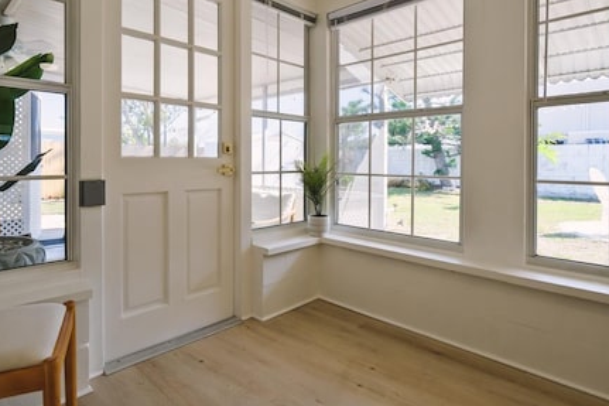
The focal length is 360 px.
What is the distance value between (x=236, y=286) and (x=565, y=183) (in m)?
2.06

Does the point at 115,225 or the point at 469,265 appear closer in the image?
the point at 115,225

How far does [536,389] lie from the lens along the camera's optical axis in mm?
2025

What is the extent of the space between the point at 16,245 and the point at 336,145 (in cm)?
234

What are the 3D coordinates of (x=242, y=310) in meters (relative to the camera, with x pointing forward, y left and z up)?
(2.54, 0.45, -0.74)

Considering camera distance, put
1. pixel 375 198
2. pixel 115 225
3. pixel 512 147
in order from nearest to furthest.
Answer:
1. pixel 115 225
2. pixel 512 147
3. pixel 375 198

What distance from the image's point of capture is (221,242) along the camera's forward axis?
7.91 ft

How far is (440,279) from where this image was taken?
2432 mm

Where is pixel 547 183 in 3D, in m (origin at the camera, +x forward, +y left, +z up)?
(2.21, -1.35, 0.13)

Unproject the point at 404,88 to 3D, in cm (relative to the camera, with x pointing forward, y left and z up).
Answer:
(265, -71, 85)

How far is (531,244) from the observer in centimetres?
228

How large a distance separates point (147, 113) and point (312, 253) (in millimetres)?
1677

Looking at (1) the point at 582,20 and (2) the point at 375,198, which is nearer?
(1) the point at 582,20

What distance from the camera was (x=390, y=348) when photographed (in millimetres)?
2310

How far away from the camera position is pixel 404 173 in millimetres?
2707

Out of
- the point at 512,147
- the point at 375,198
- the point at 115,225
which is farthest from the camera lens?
the point at 375,198

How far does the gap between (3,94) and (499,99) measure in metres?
2.64

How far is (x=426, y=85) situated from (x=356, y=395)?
1.97 meters

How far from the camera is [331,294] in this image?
2.97 m

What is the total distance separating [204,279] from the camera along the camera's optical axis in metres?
2.34

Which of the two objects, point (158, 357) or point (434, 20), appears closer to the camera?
point (158, 357)

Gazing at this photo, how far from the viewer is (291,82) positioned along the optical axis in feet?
9.57

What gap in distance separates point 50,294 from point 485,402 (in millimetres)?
2046
